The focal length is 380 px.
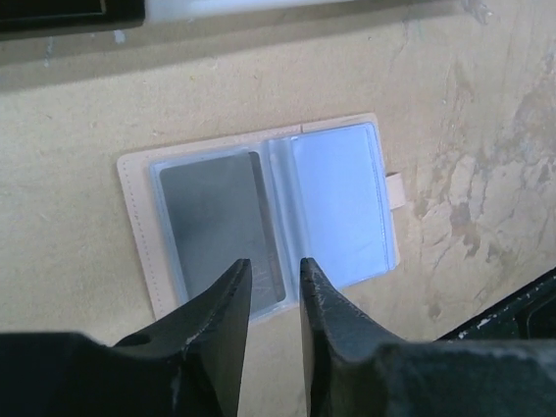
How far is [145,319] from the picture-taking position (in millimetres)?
190

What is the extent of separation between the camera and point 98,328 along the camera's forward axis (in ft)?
0.591

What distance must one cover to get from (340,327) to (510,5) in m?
0.358

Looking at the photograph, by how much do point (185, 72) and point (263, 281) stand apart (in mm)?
117

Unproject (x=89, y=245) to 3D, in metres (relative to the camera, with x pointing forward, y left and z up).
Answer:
(0.177, 0.085, -0.017)

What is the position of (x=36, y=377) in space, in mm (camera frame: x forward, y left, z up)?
(32, 20, -14)

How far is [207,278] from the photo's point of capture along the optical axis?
0.200 metres

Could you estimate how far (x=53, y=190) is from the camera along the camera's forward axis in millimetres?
169

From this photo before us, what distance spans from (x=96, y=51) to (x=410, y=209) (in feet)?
0.697

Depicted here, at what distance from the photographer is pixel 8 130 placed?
16.1 cm

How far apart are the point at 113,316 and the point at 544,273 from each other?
1.246 ft

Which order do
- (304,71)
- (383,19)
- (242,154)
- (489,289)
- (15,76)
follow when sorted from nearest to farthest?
(15,76), (242,154), (304,71), (383,19), (489,289)

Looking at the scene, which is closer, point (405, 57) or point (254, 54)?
point (254, 54)

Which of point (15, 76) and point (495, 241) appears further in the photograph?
point (495, 241)

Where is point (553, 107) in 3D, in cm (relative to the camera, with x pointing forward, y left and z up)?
(35.0, -26.5, 9.7)

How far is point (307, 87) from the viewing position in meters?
0.225

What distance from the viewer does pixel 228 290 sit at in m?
0.106

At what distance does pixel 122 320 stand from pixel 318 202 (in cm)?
11.9

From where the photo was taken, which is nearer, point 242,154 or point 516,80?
point 242,154

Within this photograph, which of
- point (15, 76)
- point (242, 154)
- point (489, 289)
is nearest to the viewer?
point (15, 76)

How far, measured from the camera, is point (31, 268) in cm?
16.7

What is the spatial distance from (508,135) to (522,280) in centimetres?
13.3

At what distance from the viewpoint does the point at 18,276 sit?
0.165 metres
